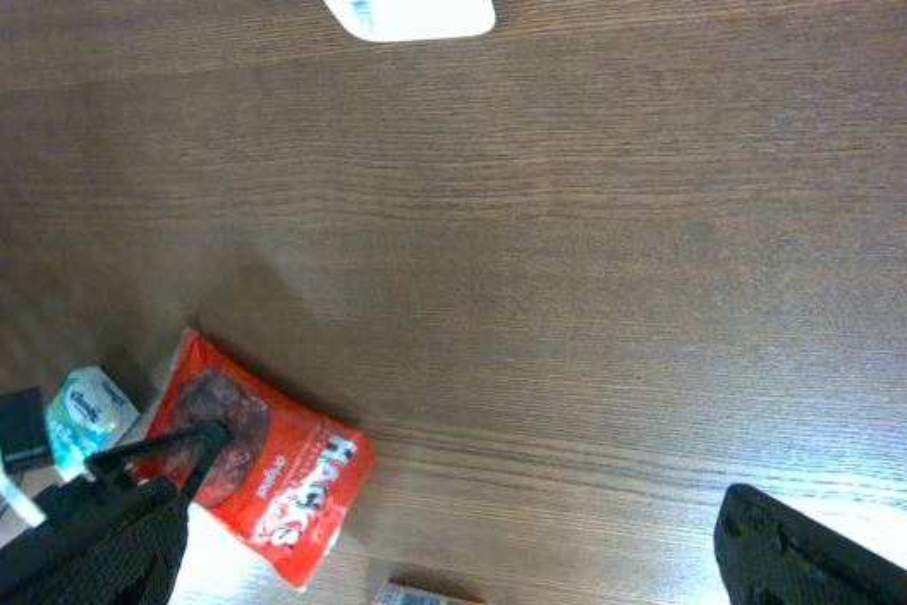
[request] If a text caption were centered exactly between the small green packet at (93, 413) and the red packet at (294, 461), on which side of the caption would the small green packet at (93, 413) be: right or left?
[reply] left
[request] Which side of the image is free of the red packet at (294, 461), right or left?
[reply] right
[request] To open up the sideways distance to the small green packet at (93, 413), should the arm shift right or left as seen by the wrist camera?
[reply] right
